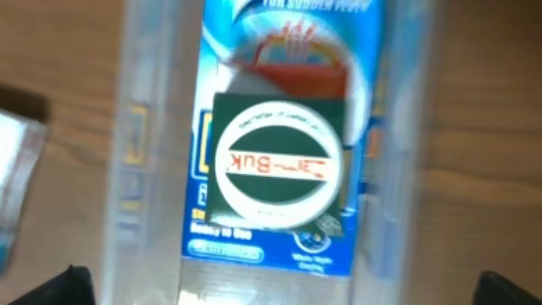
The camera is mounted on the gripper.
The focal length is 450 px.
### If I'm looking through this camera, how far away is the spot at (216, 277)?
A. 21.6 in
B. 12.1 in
B.

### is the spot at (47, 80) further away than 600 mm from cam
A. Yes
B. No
B.

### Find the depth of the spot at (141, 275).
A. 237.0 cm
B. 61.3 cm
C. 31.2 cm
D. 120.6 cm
C.

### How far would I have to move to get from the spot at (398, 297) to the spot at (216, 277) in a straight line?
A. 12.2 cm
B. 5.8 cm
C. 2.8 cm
A.

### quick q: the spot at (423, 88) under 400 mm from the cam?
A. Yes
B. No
A.

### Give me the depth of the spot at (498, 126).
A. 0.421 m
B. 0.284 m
B.

